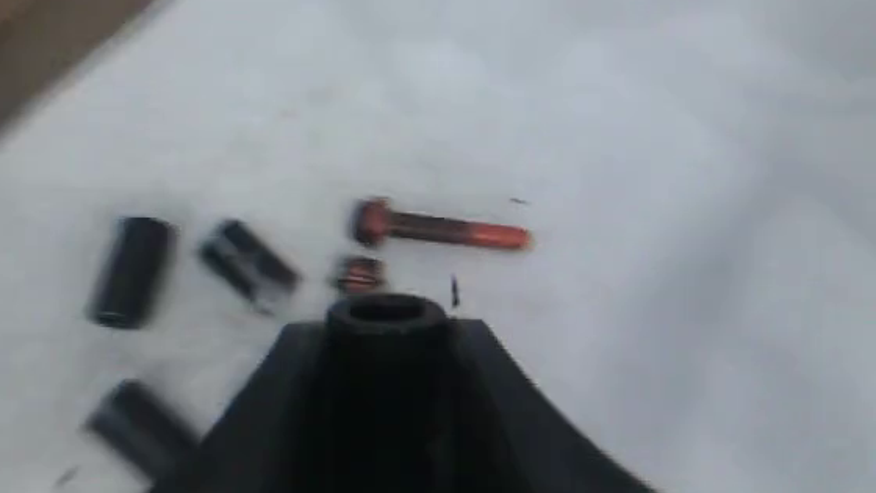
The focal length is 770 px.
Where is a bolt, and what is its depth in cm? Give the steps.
Pixel: (377, 223)
Edges: (352, 222), (510, 226)
Apparent size = sqrt((510 - 352)**2 + (226 - 222)**2) = 158 px
True size ~ 6.0 cm
Depth = focal length * true size / apparent size = 770 * 6.0 / 158 = 29.2 cm
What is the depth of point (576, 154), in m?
0.318
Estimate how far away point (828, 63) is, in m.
0.375
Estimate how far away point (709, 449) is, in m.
0.295
